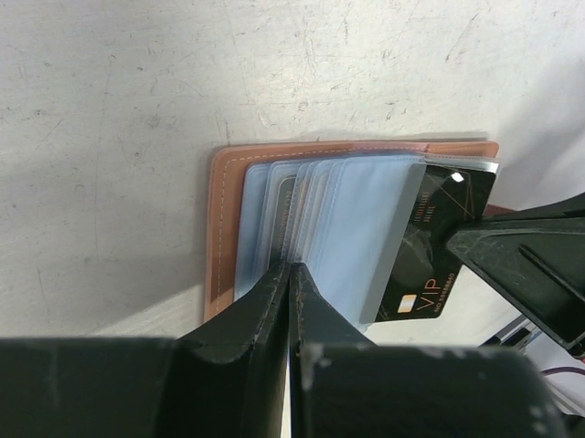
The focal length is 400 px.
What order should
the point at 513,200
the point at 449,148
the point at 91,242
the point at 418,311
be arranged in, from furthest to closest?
the point at 513,200, the point at 418,311, the point at 449,148, the point at 91,242

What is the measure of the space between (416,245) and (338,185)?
6.2cm

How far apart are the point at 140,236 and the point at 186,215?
16 mm

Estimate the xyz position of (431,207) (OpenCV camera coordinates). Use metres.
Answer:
(0.065, -0.005, 0.184)

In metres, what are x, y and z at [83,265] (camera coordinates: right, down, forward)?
(-0.063, 0.014, 0.121)

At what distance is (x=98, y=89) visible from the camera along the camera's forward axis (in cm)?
10.0

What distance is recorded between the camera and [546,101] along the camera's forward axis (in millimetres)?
225

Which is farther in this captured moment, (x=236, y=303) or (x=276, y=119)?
(x=276, y=119)

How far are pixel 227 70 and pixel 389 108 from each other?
7.3cm

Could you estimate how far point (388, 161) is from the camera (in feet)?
0.538

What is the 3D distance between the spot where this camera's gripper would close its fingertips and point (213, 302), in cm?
3.3

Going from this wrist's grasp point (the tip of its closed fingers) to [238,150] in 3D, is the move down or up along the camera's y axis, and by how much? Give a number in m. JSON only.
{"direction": "up", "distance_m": 0.041}

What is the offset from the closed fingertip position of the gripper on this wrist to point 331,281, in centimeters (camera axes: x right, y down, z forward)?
(1.9, 1.0, 3.0)

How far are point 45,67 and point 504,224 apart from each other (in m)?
0.191

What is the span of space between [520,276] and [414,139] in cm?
9.1

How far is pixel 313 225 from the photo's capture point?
159 mm

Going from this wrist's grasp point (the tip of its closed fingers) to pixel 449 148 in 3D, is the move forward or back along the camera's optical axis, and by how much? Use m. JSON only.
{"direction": "forward", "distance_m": 0.039}

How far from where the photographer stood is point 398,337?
0.880 ft

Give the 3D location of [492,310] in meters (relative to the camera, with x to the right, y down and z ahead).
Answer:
(0.182, 0.084, 0.353)

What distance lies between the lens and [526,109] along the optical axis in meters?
0.216

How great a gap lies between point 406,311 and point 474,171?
0.272ft

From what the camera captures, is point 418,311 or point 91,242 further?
point 418,311

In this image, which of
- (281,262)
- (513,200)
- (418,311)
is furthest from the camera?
(513,200)

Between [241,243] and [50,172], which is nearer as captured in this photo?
[50,172]

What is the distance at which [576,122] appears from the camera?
0.854 ft

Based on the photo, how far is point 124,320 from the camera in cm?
13.9

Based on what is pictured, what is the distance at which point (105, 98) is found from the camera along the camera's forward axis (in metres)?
0.102
